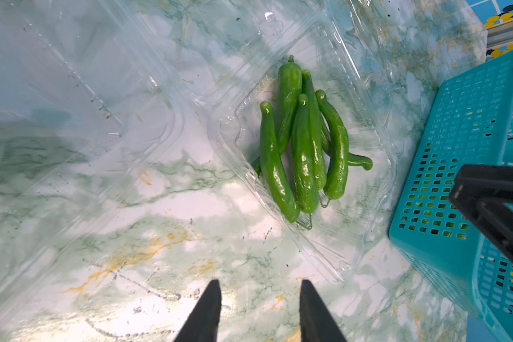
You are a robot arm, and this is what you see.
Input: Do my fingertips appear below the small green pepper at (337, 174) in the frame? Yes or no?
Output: yes
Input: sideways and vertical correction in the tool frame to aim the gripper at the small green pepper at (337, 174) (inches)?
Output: 3.1 to the right and 1.0 down
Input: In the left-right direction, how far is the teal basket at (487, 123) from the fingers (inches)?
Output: 11.1 to the right
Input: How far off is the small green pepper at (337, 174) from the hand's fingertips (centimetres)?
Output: 15.6
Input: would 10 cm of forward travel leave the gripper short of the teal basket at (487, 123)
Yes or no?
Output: yes
